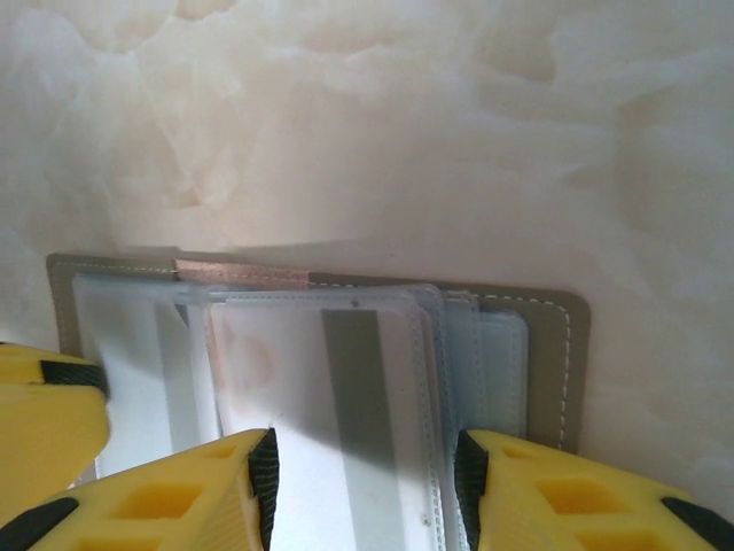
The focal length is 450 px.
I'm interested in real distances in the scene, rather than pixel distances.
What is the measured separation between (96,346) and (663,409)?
154 millimetres

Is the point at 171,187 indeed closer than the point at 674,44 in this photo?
No

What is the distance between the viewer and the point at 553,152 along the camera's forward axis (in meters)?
0.078

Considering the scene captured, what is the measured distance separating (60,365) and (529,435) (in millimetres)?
132

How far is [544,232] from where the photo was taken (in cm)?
8.2

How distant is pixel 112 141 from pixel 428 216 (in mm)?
94

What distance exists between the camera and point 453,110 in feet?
0.275

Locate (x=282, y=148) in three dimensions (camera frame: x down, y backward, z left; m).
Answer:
(-0.030, -0.102, 0.019)

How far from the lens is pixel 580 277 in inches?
3.18

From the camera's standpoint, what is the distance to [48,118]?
0.135m

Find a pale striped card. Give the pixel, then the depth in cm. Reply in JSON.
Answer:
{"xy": [356, 390], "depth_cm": 9.6}

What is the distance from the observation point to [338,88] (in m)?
0.093

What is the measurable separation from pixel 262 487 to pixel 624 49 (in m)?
0.098

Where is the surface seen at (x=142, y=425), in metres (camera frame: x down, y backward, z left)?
(0.044, -0.136, 0.068)

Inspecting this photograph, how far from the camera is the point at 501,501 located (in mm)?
69

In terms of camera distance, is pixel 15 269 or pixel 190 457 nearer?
pixel 190 457

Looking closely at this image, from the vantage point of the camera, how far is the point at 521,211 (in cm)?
8.3

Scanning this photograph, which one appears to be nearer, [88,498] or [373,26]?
[88,498]
